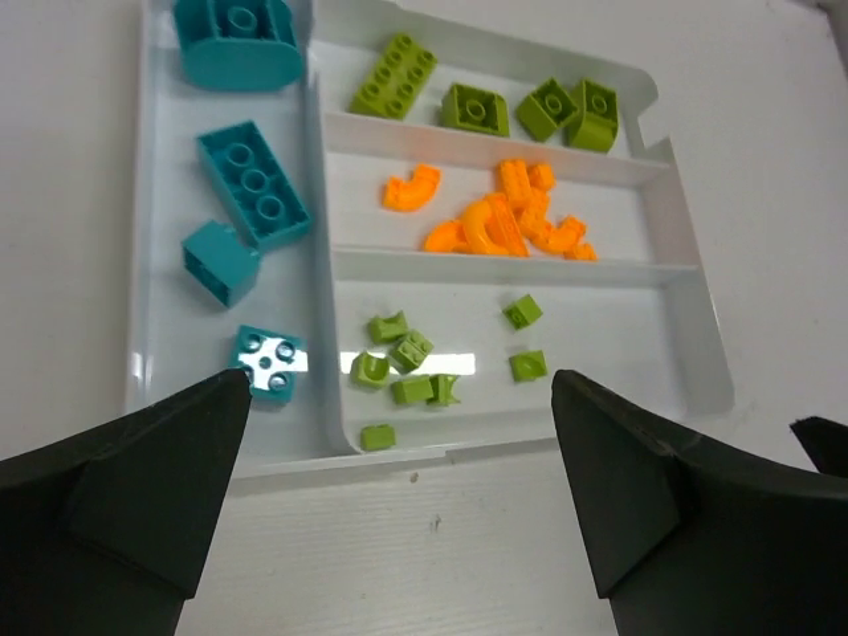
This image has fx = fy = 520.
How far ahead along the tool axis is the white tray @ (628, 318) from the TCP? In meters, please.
~0.151 m
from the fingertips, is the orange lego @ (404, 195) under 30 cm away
yes
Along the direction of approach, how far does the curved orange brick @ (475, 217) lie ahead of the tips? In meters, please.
~0.170 m
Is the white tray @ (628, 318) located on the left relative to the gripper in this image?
no
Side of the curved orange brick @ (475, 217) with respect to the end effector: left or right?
right
